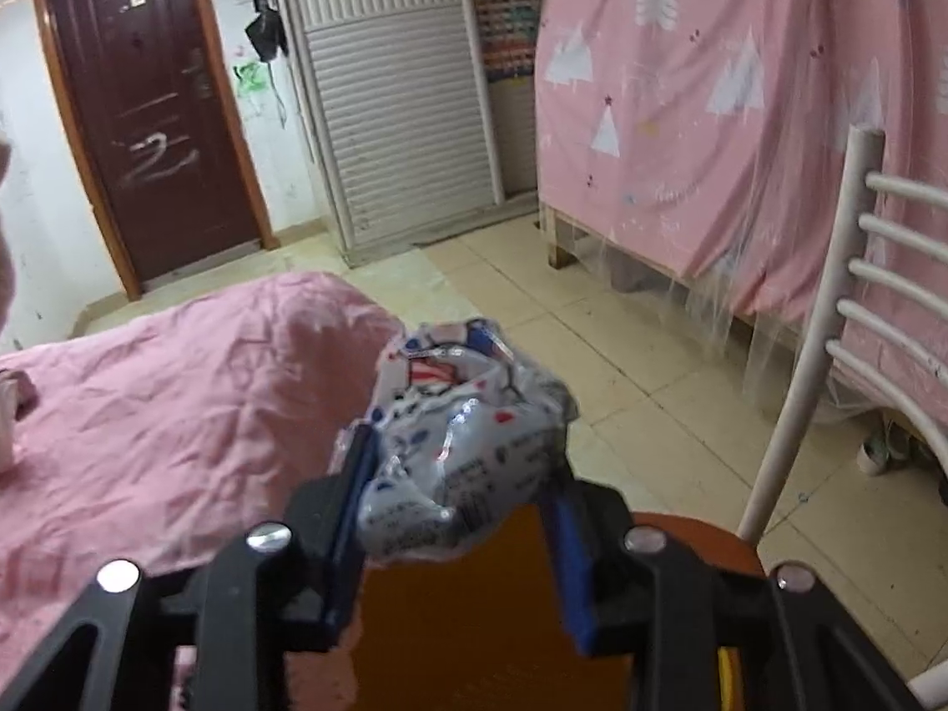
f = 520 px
**The crumpled printed wrapper width?**
4.1 cm

**Can you tell how far the white chair is from the camera?**
33.7 cm

**If I drew a straight line from the pink bed cover at (131, 431) to the orange bin at (498, 673), how long would it be?**
35.9 cm

